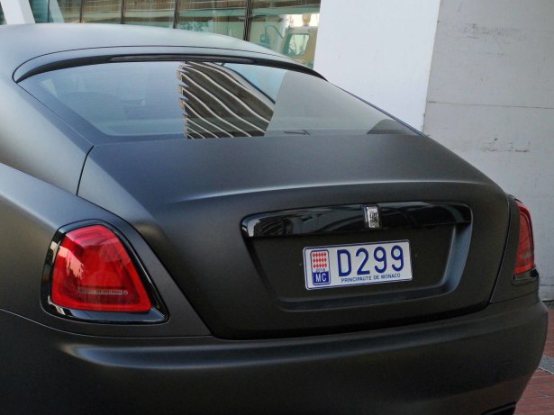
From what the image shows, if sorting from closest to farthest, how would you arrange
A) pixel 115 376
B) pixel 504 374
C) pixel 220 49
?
1. pixel 115 376
2. pixel 504 374
3. pixel 220 49

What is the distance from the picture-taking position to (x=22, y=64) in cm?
339

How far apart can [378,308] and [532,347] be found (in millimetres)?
665

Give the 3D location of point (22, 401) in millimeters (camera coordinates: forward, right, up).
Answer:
(2631, -768, -587)

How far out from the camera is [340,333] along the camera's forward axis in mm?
2645

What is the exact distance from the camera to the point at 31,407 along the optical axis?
8.53 feet

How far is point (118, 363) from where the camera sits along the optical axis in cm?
237

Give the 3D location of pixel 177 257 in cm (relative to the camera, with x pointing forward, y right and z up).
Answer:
(244, -27, -14)

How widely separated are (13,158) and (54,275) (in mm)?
635

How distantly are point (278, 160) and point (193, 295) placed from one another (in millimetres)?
568

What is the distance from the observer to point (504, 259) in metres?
3.00

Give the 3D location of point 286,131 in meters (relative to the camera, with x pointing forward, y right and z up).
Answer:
(3.12, 0.03, 0.26)

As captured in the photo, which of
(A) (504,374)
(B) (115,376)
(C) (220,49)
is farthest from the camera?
(C) (220,49)

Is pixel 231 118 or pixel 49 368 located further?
pixel 231 118

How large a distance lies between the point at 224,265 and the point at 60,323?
1.60 feet

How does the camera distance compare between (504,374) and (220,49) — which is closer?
(504,374)

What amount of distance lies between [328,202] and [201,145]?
0.49 m

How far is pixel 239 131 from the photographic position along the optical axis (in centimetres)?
302

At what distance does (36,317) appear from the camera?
2.51 metres

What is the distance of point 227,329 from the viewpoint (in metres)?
2.48

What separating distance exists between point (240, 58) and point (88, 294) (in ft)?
5.50

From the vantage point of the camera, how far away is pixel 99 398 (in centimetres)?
240
